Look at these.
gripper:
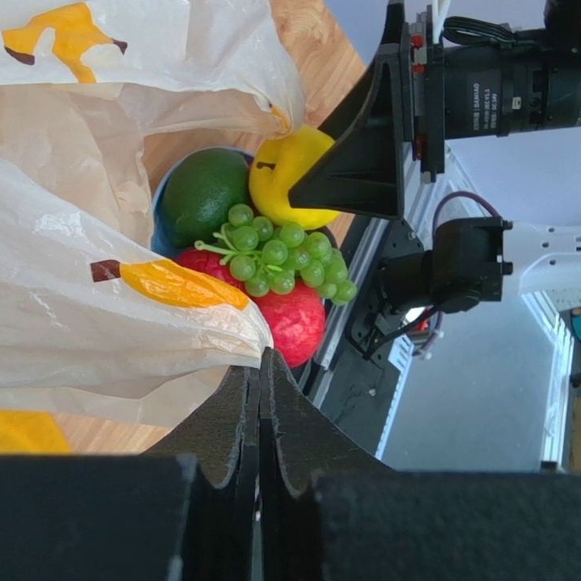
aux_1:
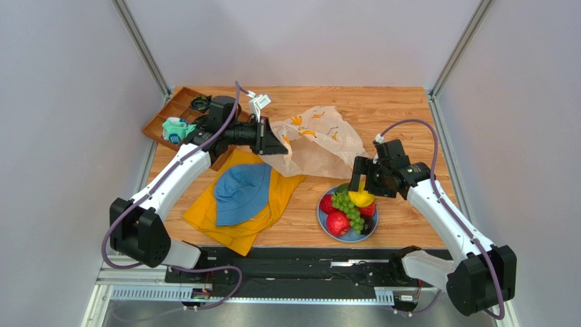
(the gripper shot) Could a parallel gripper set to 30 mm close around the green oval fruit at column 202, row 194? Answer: Nope
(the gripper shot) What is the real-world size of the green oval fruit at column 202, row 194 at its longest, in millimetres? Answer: It's 89 mm long.
